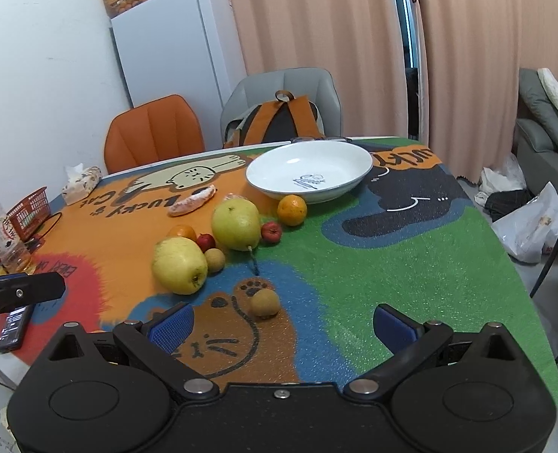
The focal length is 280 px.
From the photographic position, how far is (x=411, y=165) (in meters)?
0.474

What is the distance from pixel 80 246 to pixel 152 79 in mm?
1053

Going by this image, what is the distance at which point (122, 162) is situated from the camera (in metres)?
1.126

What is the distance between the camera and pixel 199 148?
118.9cm

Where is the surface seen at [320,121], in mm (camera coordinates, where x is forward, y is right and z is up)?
(883, 138, 350)

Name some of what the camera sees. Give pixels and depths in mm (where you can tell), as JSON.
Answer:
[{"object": "red basket", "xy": [28, 213]}, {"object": "white bowl", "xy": [309, 172], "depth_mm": 488}]

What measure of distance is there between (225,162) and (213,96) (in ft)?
2.454

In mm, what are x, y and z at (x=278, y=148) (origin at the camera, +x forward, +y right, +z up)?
(515, -2, 146)

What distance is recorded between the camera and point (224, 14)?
112.2 centimetres

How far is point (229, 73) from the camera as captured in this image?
116.8 cm

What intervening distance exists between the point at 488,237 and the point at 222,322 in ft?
1.091

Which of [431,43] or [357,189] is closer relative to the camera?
[357,189]

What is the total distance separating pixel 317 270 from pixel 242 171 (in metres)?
0.331

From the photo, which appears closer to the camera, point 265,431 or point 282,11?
point 265,431

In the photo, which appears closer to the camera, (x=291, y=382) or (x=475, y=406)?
(x=475, y=406)

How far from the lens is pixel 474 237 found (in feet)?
0.953

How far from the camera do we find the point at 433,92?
4.511 feet

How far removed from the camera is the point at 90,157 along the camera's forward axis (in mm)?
1008
